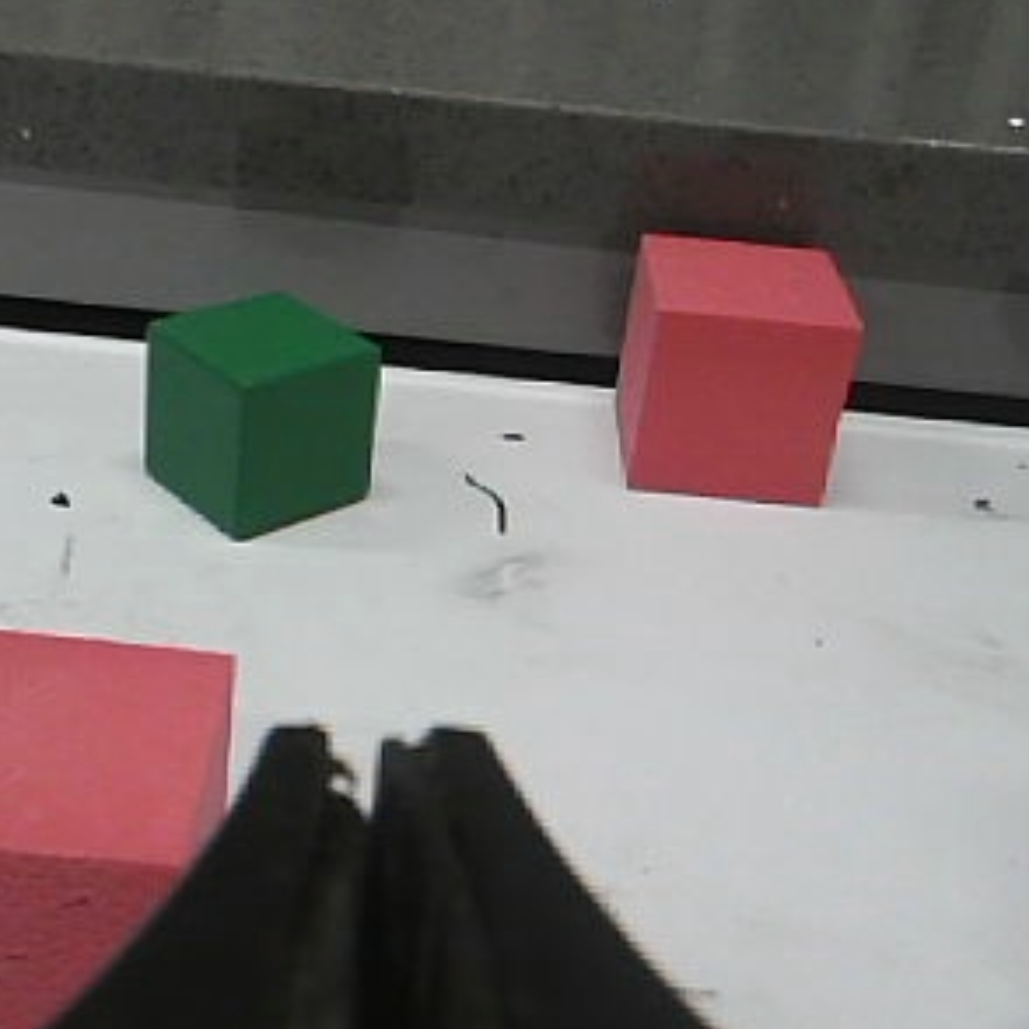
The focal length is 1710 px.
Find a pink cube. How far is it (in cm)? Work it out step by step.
Pixel: (747, 330)
Endpoints: (726, 493), (751, 246)
Apparent size = √((751 − 726)² + (493 − 246)²) = 248 px
True size ≈ 7.8 cm
Distance = focal length × true size ÷ apparent size = 1710 × 7.8 ÷ 248 = 53.8 cm
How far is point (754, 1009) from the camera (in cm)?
34.0
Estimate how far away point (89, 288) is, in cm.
58.3
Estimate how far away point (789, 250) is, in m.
0.56
